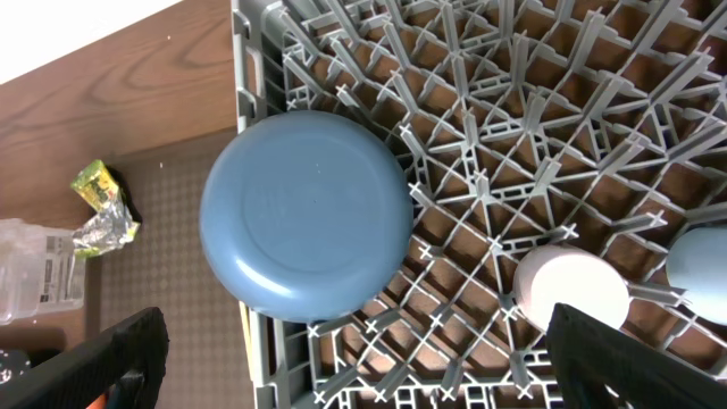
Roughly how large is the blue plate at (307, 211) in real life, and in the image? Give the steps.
True span ≈ 18.2 cm
Edges: (306, 111), (306, 322)
Span in the image = 322 - 111 = 211 px
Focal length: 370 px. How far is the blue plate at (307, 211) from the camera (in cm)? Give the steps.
Distance = focal length · true span / span in the image = 370 · 18.2 / 211 = 31.9 cm
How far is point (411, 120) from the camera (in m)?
0.405
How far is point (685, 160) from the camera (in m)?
0.309
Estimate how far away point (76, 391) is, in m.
0.062
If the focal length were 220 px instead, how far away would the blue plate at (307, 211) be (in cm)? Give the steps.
Distance = focal length · true span / span in the image = 220 · 18.2 / 211 = 19.0 cm
